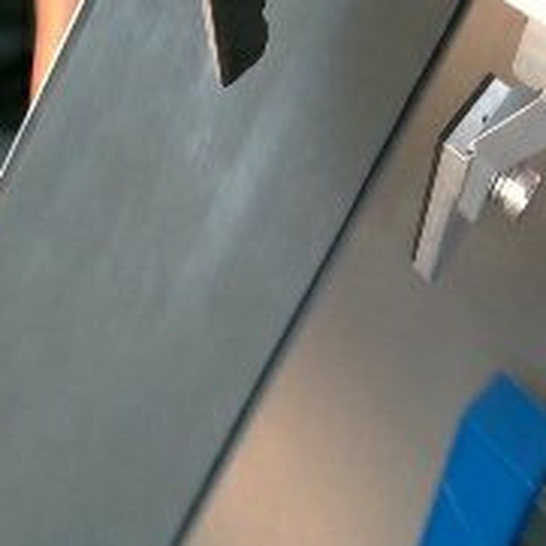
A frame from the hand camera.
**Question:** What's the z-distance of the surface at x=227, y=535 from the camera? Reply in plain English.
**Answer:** The surface at x=227, y=535 appears at a camera distance of 34.4 centimeters.

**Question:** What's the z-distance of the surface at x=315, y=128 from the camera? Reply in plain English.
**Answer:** The surface at x=315, y=128 appears at a camera distance of 32.2 centimeters.

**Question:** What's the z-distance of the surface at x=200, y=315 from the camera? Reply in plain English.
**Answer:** The surface at x=200, y=315 appears at a camera distance of 34.1 centimeters.

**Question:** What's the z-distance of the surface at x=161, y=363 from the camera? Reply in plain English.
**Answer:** The surface at x=161, y=363 appears at a camera distance of 34.6 centimeters.

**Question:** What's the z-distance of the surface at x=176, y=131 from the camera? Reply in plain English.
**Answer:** The surface at x=176, y=131 appears at a camera distance of 32.3 centimeters.

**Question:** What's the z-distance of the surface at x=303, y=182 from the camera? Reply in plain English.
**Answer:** The surface at x=303, y=182 appears at a camera distance of 32.7 centimeters.

